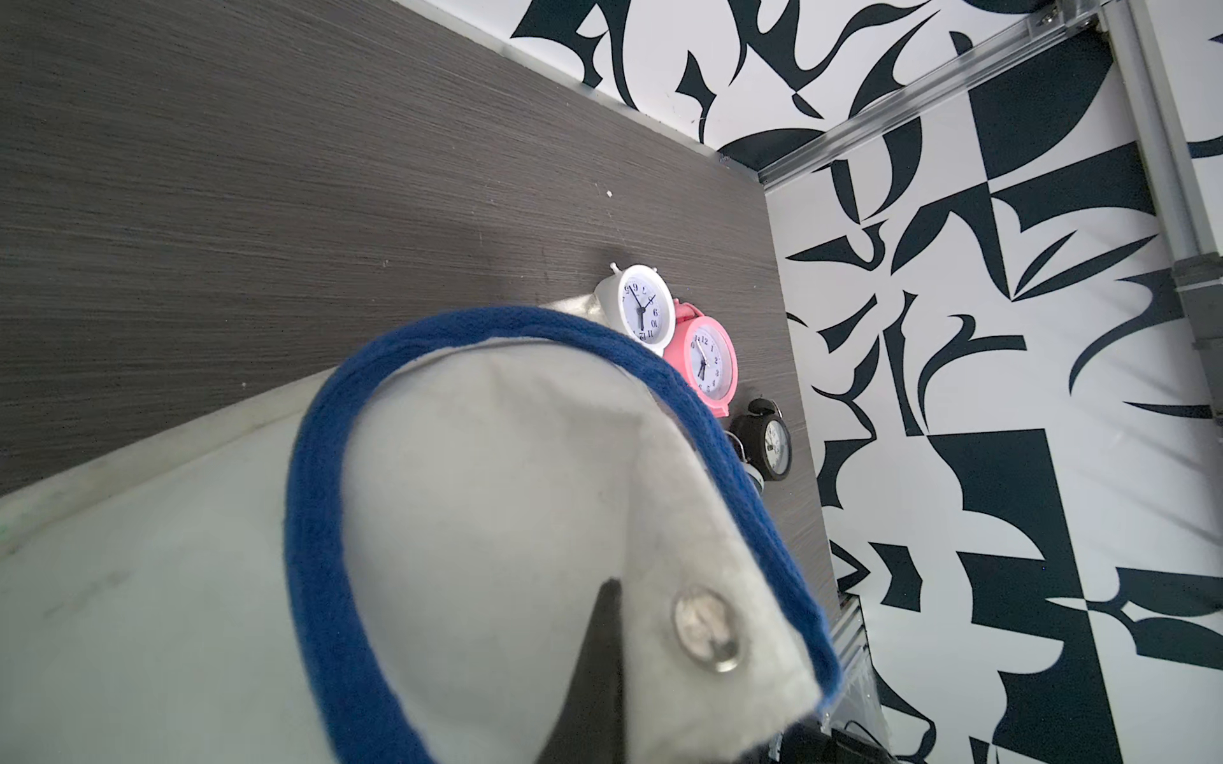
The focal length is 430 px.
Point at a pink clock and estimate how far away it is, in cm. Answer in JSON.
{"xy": [698, 351], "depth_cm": 51.3}
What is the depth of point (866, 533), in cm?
74.1
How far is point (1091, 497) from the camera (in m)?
0.541
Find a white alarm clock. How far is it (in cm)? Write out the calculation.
Position in the image: (634, 295)
Opposite edges: (602, 281), (675, 323)
Apparent span = √((675 - 602)² + (323 - 281)²) = 84 px
True span ≈ 9.2 cm
Depth = focal length × true span / apparent span = 430 × 9.2 / 84 = 47.1 cm
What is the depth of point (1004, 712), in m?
0.614
